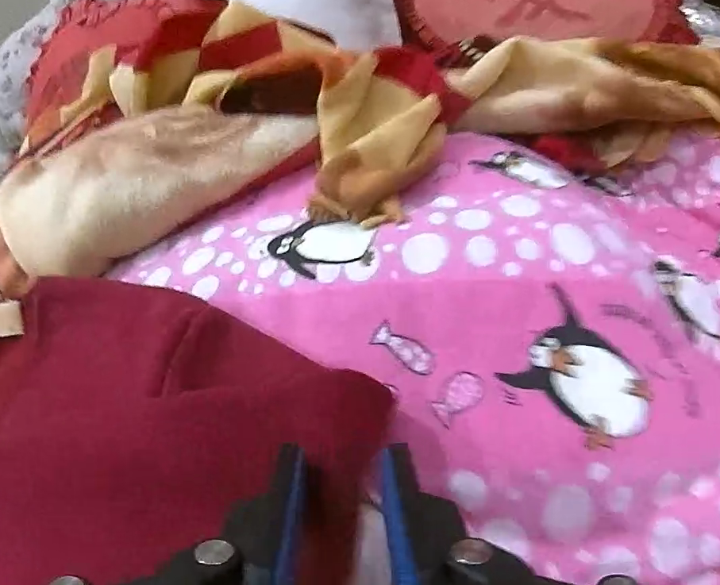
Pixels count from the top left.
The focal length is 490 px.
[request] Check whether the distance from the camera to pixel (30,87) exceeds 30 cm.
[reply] Yes.
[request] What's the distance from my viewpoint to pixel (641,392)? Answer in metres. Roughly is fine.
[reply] About 0.15 m from the camera.
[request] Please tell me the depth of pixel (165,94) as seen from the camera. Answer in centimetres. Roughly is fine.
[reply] Somewhere near 36 cm.
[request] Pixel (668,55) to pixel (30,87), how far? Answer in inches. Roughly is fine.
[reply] Around 36 in, point to point.
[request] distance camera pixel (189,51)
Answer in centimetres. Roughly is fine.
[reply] 36 cm, roughly.
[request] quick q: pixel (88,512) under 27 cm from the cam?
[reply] Yes.
